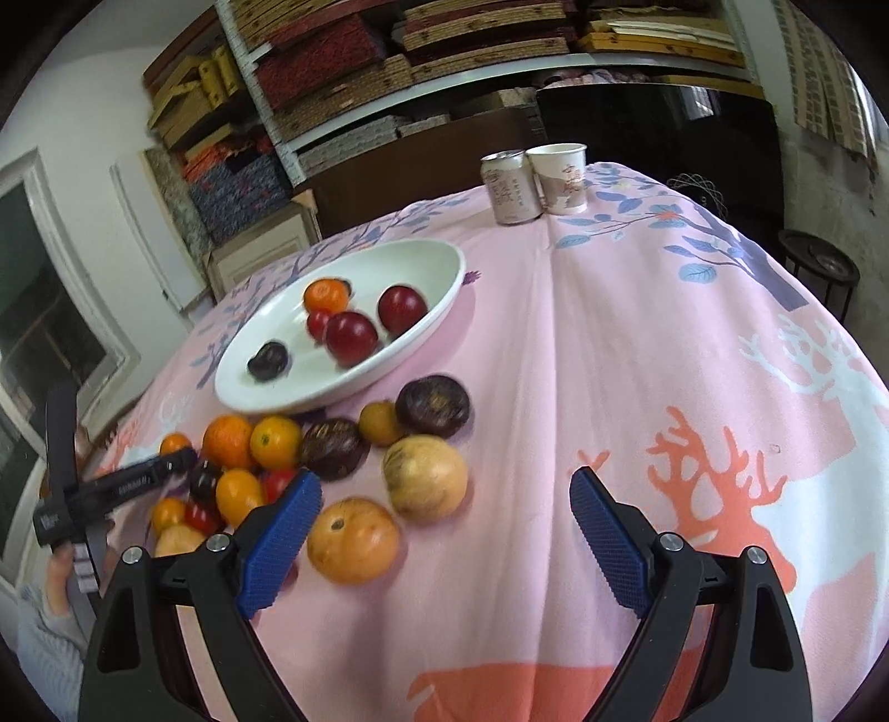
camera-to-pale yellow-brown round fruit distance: 13.4 centimetres
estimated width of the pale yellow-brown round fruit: 3.6 centimetres
